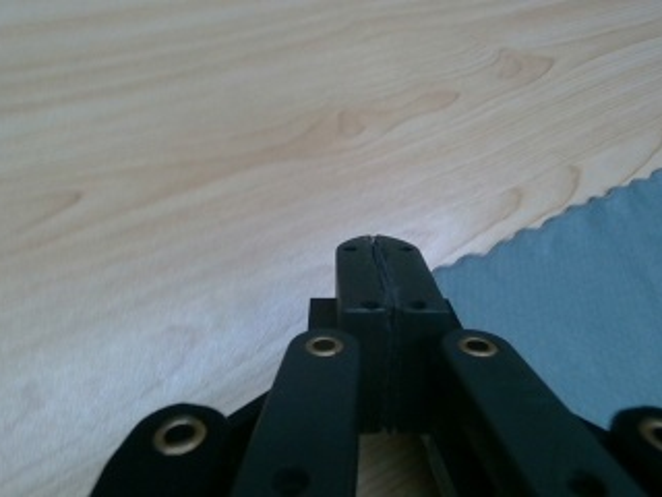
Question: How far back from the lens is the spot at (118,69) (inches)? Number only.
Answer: 7.3

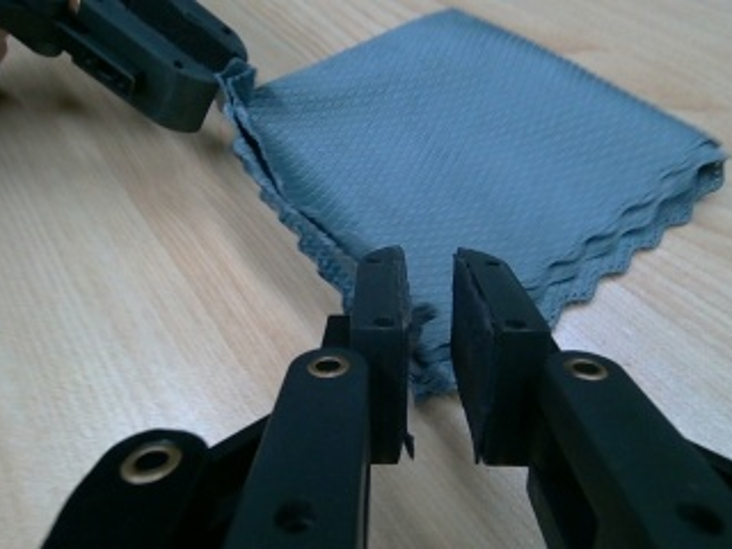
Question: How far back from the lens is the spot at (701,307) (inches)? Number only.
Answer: 4.9

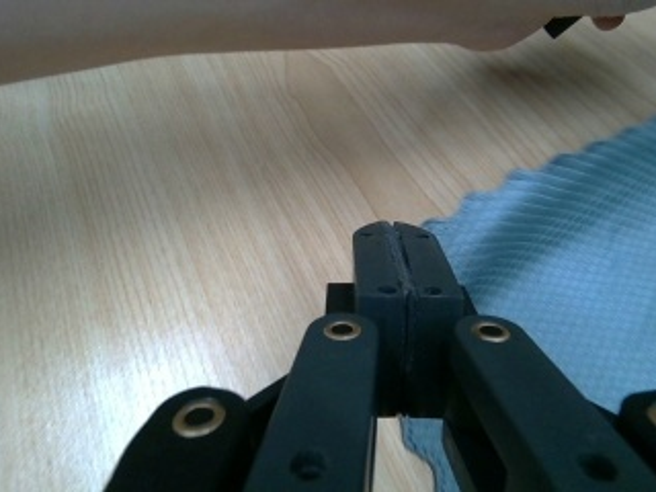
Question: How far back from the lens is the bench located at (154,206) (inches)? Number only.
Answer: 6.2

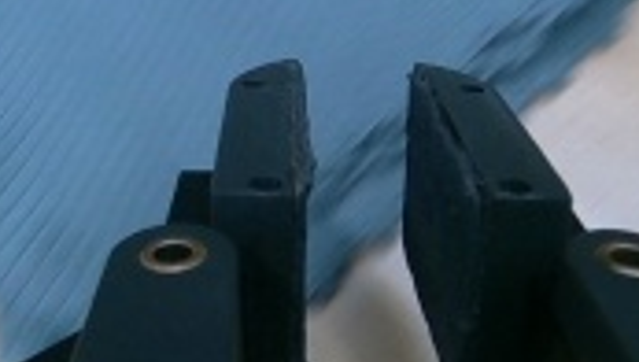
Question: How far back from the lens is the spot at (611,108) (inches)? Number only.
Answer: 5.4

